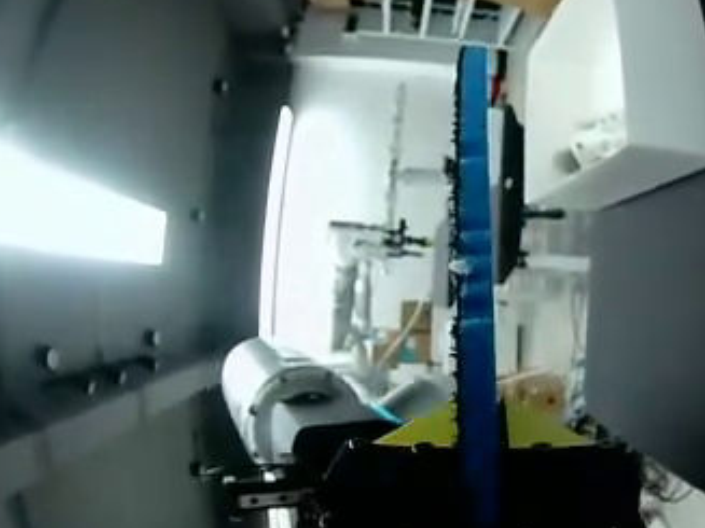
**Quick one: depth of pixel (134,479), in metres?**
3.406 m

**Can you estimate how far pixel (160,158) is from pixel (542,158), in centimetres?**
394.6 cm

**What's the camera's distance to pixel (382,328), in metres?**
4.588 m

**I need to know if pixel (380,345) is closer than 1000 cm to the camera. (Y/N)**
Y

